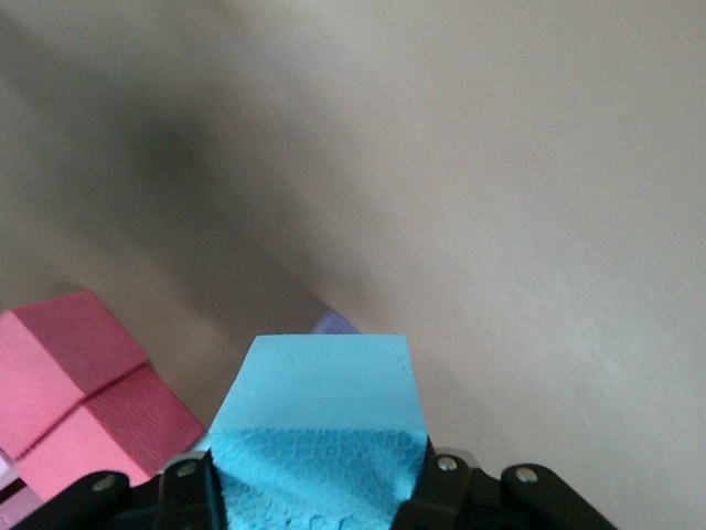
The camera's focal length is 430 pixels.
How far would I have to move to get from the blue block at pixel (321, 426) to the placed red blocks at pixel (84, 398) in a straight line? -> My estimate is 17.8 cm.
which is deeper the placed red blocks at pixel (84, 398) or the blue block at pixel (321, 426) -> The placed red blocks, by depth.
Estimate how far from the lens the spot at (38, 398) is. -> Its depth is about 22.4 cm.
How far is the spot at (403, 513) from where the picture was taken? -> It's 8.7 cm away.
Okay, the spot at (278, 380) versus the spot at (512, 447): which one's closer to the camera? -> Looks like the spot at (278, 380).
